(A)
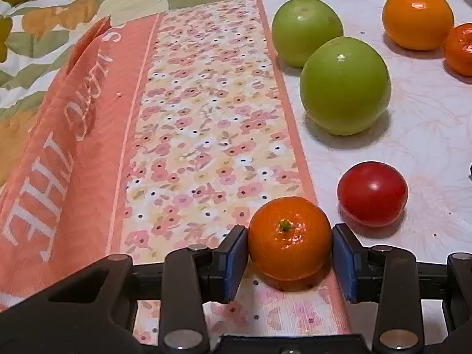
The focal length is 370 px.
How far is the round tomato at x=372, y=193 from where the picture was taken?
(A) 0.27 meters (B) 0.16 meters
B

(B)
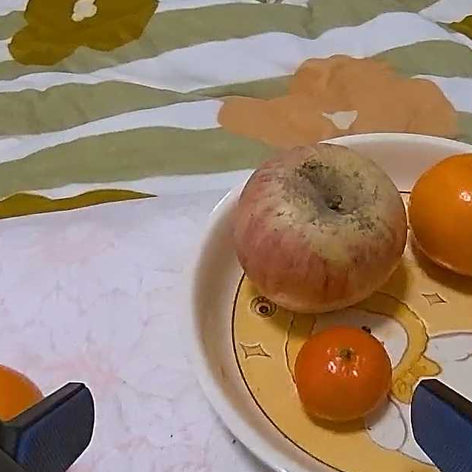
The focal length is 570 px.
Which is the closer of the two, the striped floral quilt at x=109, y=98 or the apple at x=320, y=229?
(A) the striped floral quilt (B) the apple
B

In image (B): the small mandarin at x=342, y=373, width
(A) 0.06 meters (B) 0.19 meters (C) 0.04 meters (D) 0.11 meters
C

